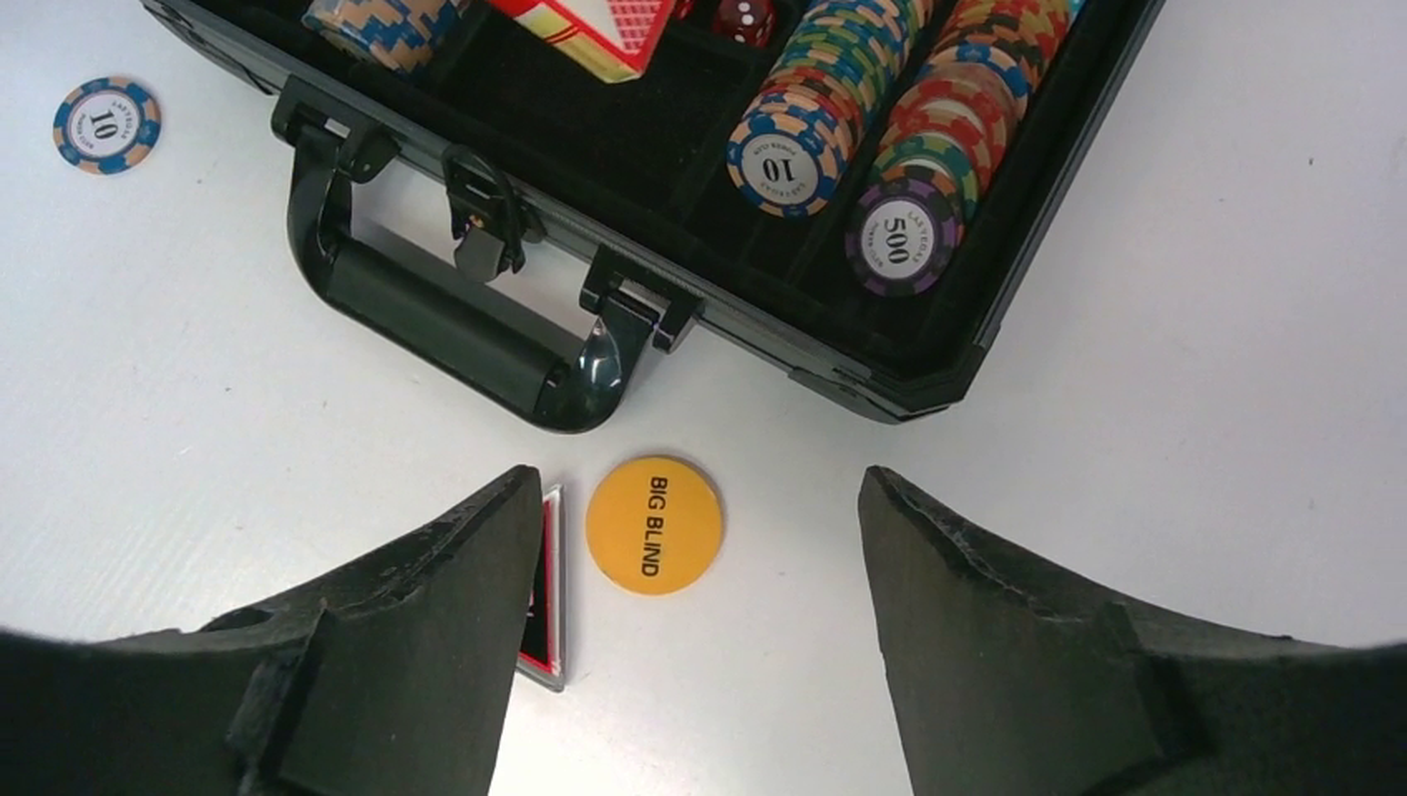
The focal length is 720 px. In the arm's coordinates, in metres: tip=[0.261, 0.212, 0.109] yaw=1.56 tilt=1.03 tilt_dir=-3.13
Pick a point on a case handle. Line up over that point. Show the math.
Case handle: at (559, 388)
Spot straight below the gripper: (712, 487)
Offset right in the picture ≈ -0.051 m
Offset up in the picture ≈ 0.032 m
Picture right, in the arm's axes = (cos(yaw), sin(yaw)) = (cos(1.56), sin(1.56)) = (0.011, 1.000)
Picture up, in the arm's axes = (-sin(yaw), cos(yaw)) = (-1.000, 0.011)
Move = offset right × picture right + offset up × picture up = -0.051 × (0.011, 1.000) + 0.032 × (-1.000, 0.011) = (-0.033, -0.051) m
New position = tip + move = (0.261, 0.212) + (-0.033, -0.051) = (0.228, 0.161) m
Distance to move = √((-0.033)² + (-0.051)²) = 0.061 m
Already lined up (within 0.02 m)? 0.061 ≥ 0.02, so no
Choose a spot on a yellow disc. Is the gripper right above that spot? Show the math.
Yellow disc: at (652, 513)
Spot straight below the gripper: (712, 487)
Offset right in the picture ≈ -0.021 m
Offset up in the picture ≈ -0.009 m
Picture right, in the arm's axes = (cos(yaw), sin(yaw)) = (cos(1.56), sin(1.56)) = (0.011, 1.000)
Picture up, in the arm's axes = (-sin(yaw), cos(yaw)) = (-1.000, 0.011)
Move = offset right × picture right + offset up × picture up = -0.021 × (0.011, 1.000) + (-0.009) × (-1.000, 0.011) = (0.009, -0.021) m
New position = tip + move = (0.261, 0.212) + (0.009, -0.021) = (0.270, 0.191) m
Distance to move = √(0.009² + (-0.021)²) = 0.023 m
Lined up (within 0.02 m)? 0.023 ≥ 0.02, so no
